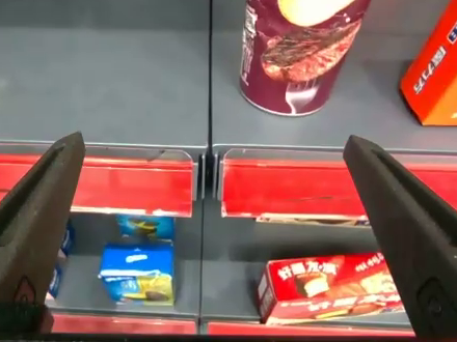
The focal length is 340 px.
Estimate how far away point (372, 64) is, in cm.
26.8
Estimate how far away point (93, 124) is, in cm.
23.3
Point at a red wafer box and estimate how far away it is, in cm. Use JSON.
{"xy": [317, 288], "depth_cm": 45.1}
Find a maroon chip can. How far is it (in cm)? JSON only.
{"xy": [308, 3], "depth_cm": 17.5}
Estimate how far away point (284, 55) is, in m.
0.202
